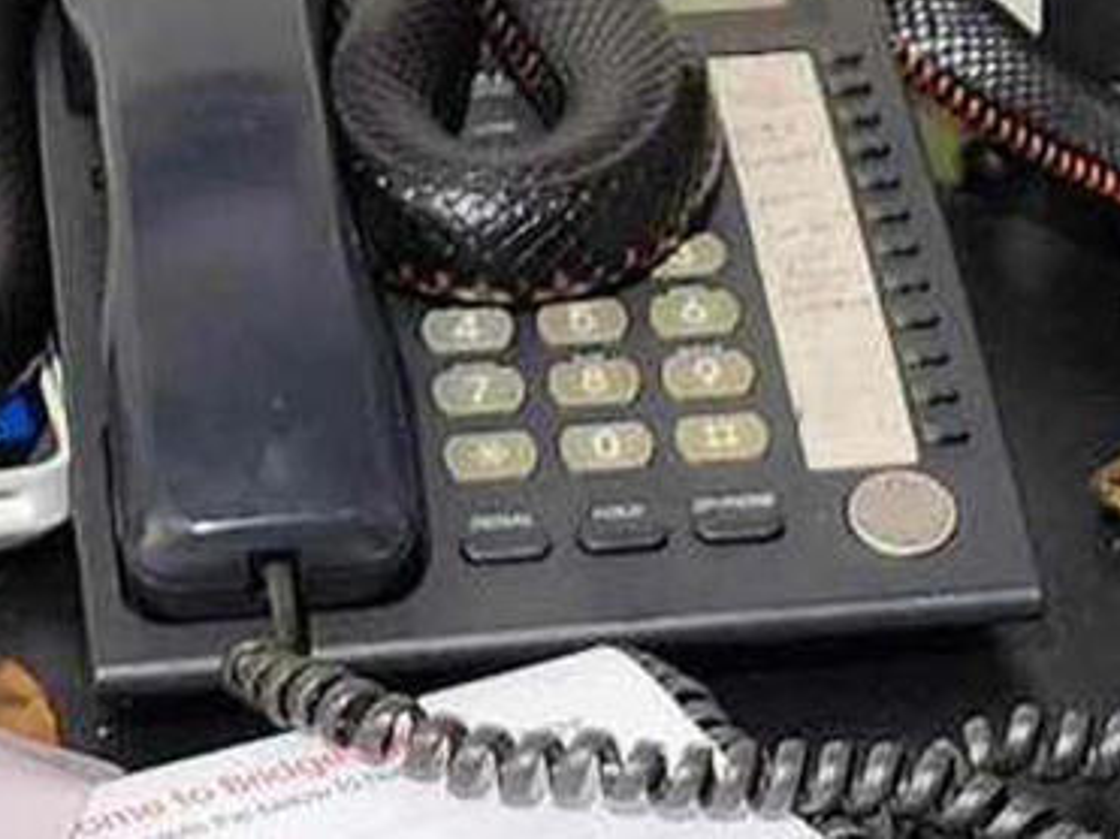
true distance the coiled phone cord at column 822, row 774 to the phone handset at column 227, row 252 - 0.17 metres
depth reading for the phone handset - 1.20 metres
range to the black desk phone - 1.22 metres
the coiled phone cord at column 822, row 774 range from camera - 1.15 metres
